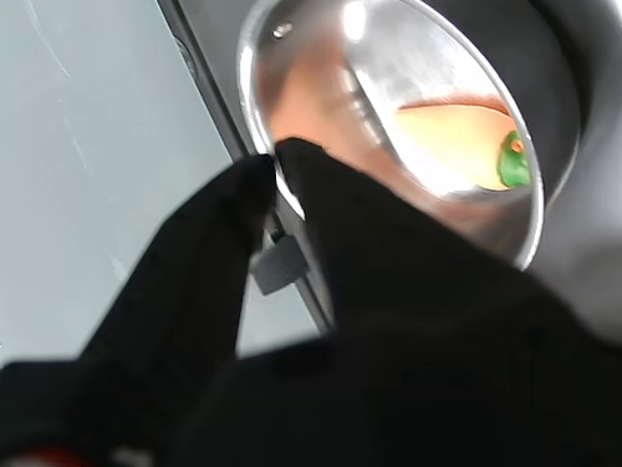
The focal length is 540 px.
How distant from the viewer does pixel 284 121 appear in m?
0.380

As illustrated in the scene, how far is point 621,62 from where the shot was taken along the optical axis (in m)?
0.251

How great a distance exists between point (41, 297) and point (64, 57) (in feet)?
0.859

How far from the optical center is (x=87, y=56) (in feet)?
1.670

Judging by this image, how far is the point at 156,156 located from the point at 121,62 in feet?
0.369

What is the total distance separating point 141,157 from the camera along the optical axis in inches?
22.11

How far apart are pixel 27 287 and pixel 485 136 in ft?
1.581

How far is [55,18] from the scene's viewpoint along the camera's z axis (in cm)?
48.2

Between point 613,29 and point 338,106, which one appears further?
point 338,106

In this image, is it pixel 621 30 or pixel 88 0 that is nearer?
pixel 621 30

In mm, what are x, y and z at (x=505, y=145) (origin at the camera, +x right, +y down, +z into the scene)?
(117, -52, 303)

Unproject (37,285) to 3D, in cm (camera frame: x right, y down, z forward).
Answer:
(-30.0, 6.0, 52.7)

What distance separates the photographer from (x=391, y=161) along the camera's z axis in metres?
0.409

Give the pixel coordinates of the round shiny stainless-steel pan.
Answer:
(545,110)

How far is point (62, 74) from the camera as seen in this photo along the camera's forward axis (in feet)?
1.639

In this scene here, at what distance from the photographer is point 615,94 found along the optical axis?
26.6 centimetres

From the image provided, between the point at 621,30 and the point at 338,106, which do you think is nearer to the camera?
the point at 621,30

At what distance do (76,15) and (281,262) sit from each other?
371mm
